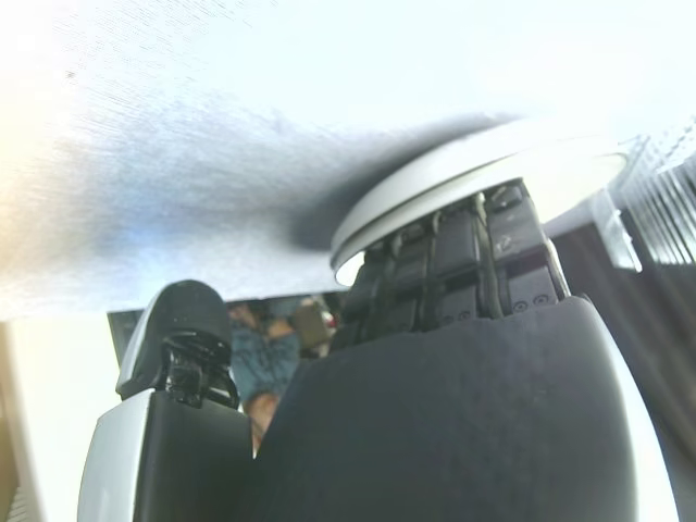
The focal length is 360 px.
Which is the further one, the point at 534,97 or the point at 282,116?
the point at 534,97

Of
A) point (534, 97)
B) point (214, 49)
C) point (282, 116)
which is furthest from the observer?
point (534, 97)

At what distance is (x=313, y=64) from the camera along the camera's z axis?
11.5cm

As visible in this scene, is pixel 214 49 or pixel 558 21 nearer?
pixel 214 49

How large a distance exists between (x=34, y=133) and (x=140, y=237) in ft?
0.287

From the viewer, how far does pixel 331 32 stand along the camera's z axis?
105 mm

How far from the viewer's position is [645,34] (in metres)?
0.161

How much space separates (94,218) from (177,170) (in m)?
0.046

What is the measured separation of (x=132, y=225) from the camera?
0.168 meters

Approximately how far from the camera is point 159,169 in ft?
0.450

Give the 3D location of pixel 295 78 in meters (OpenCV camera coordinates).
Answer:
(-0.025, -0.066, 0.118)

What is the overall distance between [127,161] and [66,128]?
2.4cm

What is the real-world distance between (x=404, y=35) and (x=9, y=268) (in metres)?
0.200

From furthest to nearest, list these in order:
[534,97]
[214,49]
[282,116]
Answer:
[534,97] > [282,116] > [214,49]

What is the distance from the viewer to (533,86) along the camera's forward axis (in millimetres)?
174

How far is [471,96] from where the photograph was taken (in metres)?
0.163

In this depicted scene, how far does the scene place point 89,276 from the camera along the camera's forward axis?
0.670 ft

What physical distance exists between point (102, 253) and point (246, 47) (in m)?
0.144

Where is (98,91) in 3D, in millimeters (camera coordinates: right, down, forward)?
(-75, -51, 96)

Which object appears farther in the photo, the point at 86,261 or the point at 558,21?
the point at 86,261

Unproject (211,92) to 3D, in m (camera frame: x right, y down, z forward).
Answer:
(-0.050, -0.058, 0.111)

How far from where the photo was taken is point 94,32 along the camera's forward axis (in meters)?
0.081

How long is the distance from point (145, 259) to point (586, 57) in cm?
25.4
